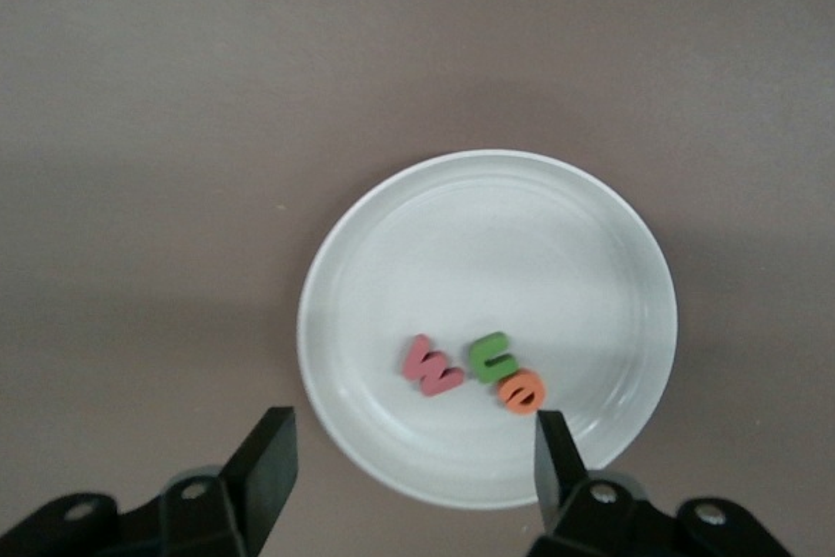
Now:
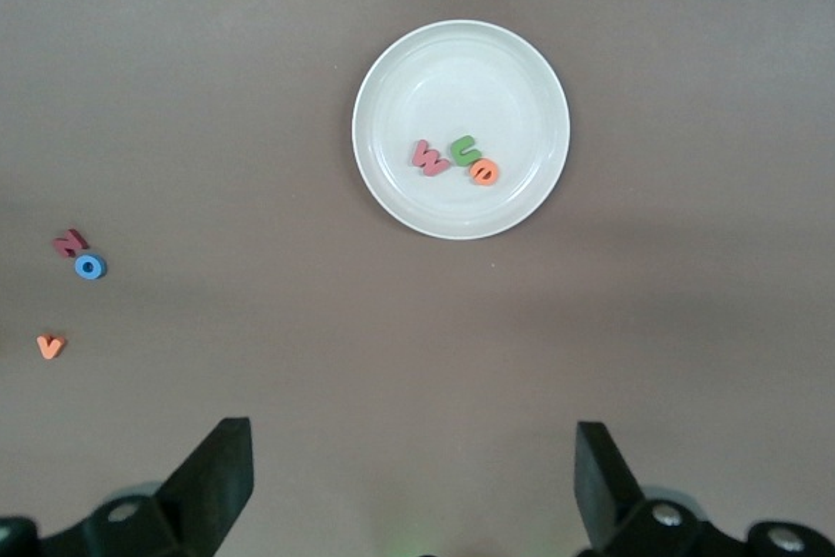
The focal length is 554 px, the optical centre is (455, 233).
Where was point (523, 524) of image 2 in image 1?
out of view
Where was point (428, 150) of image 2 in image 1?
[430, 353]
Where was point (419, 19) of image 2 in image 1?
[428, 136]
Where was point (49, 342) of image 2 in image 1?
out of view
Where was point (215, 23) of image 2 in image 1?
[79, 124]
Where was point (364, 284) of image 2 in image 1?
[309, 556]
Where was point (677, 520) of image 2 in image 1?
on the gripper
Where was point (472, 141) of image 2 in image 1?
[505, 342]
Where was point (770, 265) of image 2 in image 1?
out of view
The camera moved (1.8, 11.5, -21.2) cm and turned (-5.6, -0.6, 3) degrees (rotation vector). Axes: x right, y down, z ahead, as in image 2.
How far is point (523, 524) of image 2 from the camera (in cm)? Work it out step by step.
In image 1: out of view, so can't triangulate
Depth by eye ≈ 64.2 cm
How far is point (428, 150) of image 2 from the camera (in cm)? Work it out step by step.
In image 1: (430, 353)
Lens distortion: small
With the camera's turn undone = (430, 353) rotated by (5.6, 0.6, -3) degrees = (441, 298)
Shift in y = 298 - 150 = 148 px
Pixels from centre = 298 - 233 = 65 px
Depth = (focal length · move down - pixels from centre · move ahead) / shift = (554 · 11.5 - 65 · (-21.2)) / 148 = (6371 - (-1378)) / 148 = 7749 / 148 = 52.4 cm
